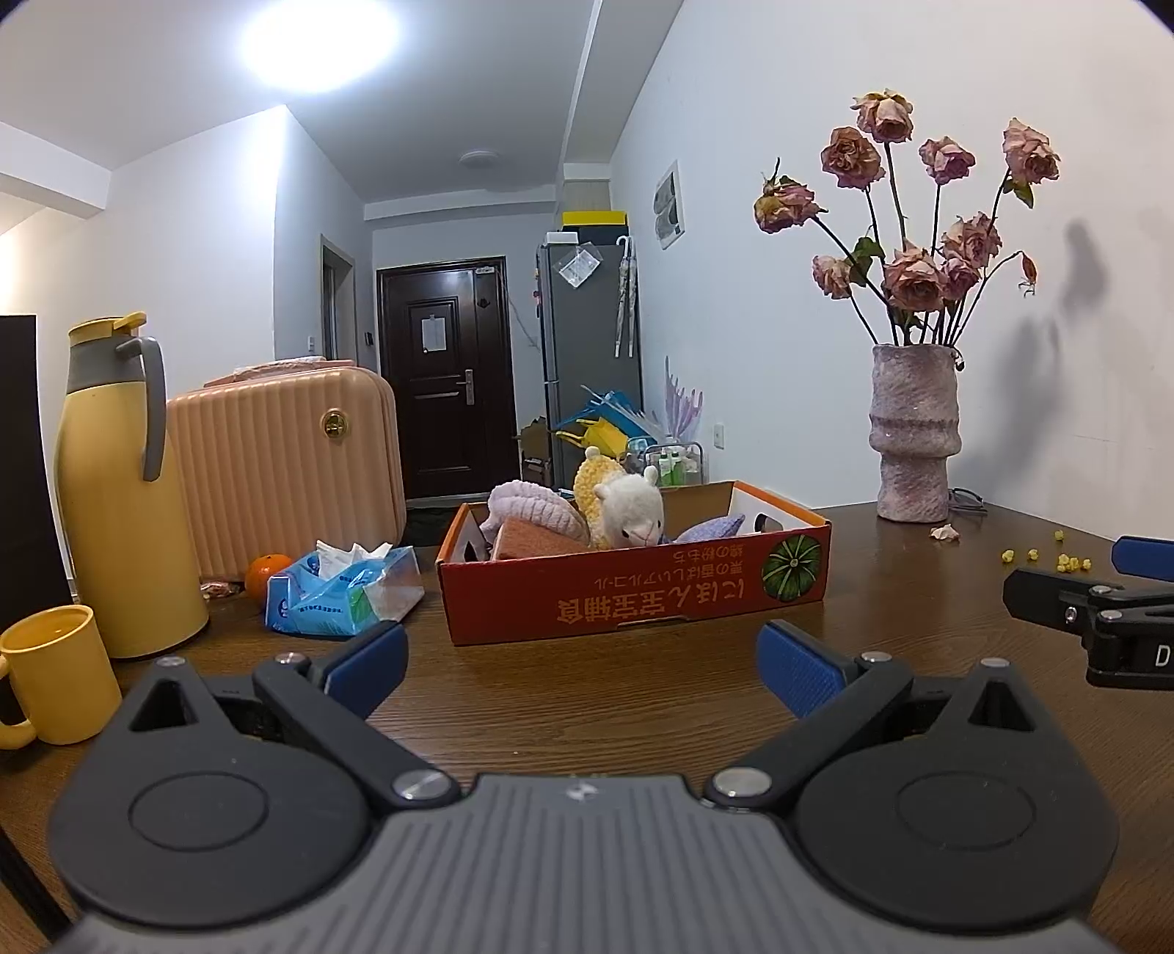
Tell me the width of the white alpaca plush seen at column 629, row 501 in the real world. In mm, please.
49 mm
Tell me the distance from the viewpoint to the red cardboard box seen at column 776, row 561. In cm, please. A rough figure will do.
44 cm
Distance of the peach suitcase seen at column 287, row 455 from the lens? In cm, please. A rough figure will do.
53 cm
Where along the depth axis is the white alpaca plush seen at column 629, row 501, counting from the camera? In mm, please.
420 mm
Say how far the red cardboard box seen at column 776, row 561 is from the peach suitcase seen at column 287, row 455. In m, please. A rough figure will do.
0.50 m
